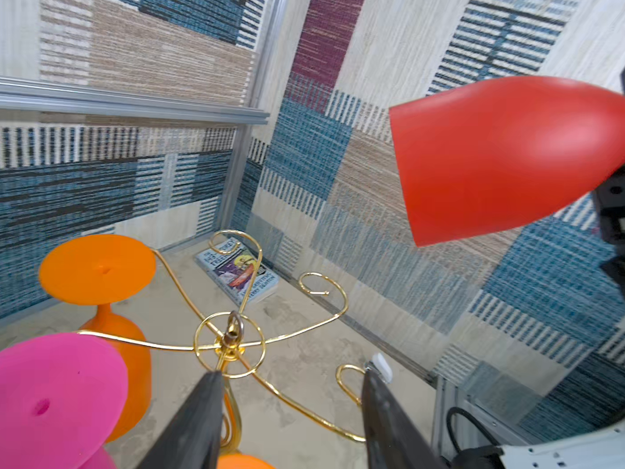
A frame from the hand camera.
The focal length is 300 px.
The surface at (199, 265) to the surface at (0, 114), how far in inches? Spell it out.
nineteen inches

The surface at (19, 365) to the surface at (518, 187), how far in inches? Spell it out.
ten inches

The surface at (208, 49) to the surface at (421, 50), how far in inches? Spell it out.
eighteen inches

does the camera sit more than 36 inches from the surface at (421, 50)
no

From where the camera stands, is the surface at (152, 169) or the surface at (0, 114) closer?
the surface at (0, 114)

Out of the surface at (208, 49) and the surface at (199, 265), which one is the farther away?
the surface at (199, 265)

What distance separates the surface at (19, 365) from the camera in inches? Spell it out.
six inches

